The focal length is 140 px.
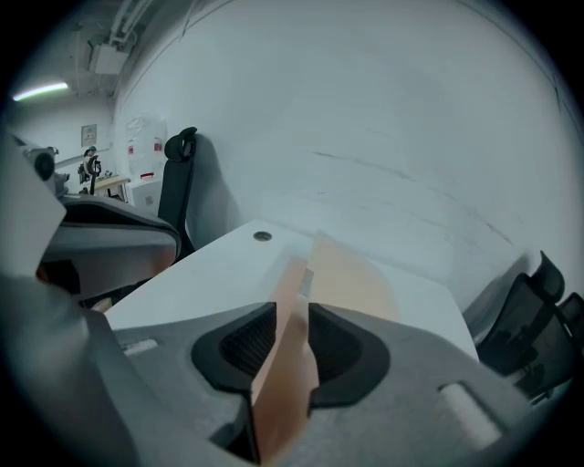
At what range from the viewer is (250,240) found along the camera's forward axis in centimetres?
45.1

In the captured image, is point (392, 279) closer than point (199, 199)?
Yes

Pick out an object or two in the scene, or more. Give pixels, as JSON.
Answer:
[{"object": "cover", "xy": [285, 374]}, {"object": "folder", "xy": [351, 279]}]

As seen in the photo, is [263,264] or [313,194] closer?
[263,264]

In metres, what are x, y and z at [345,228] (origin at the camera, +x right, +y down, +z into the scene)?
(0.189, -0.014, 0.483)

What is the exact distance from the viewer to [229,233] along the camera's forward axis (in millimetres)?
462

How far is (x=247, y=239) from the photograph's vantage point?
1.489 ft

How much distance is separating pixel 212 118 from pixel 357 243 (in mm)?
856

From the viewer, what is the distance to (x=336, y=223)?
19.25 inches

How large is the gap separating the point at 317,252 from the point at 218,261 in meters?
0.31

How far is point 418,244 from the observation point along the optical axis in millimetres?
397

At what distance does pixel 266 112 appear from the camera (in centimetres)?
40.7

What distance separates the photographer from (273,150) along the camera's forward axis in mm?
461

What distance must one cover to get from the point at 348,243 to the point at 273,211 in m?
0.33

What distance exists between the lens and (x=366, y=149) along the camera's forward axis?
1.171 feet

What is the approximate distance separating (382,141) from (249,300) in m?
0.56

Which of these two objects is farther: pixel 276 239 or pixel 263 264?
pixel 276 239

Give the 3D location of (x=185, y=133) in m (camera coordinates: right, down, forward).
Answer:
(-0.471, -0.432, 0.431)
